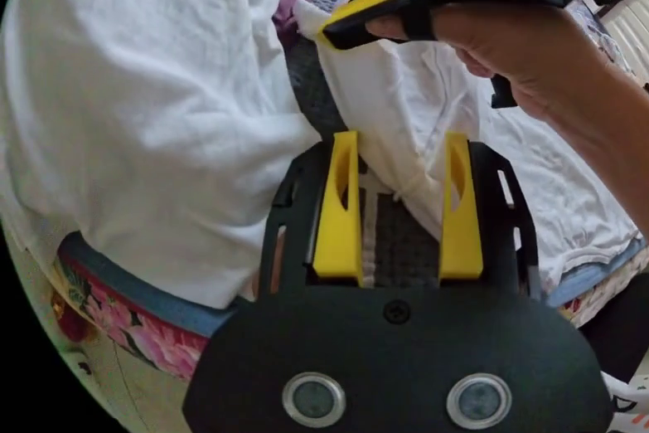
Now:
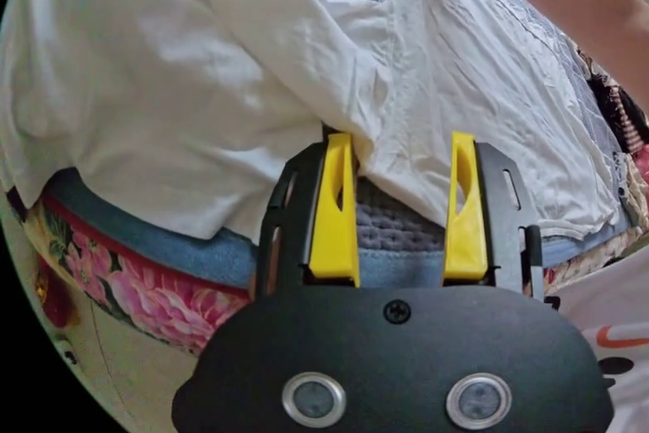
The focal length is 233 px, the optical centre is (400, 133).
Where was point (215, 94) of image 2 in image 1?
[208, 173]
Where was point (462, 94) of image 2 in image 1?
[485, 124]
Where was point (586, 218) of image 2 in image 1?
[613, 239]
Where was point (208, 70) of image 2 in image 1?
[195, 152]
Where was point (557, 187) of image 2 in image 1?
[585, 212]
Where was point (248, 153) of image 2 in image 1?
[252, 228]
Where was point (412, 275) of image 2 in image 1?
hidden
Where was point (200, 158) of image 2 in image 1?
[204, 234]
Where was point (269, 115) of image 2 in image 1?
[272, 186]
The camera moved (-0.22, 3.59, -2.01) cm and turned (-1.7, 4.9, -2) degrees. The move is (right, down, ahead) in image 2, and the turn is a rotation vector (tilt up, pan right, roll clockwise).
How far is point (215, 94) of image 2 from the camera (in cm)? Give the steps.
Same point in image 1: (208, 173)
Lens distortion: too large to triangulate
Depth ≈ 10.5 cm
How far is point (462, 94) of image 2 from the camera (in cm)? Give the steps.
Same point in image 1: (485, 124)
Lens distortion: small
With the camera's turn undone = (485, 124) rotated by (1.7, -4.9, 2) degrees = (464, 120)
Parallax in y = 120 - 94 = 26 px
Pixels from centre = 120 - 133 = -13 px
Depth = (focal length * move down - pixels from centre * move ahead) / parallax = (233 * 3.59 - (-13) * (-2.01)) / 26 = (836.47 - 26.13) / 26 = 810.34 / 26 = 31.2 cm
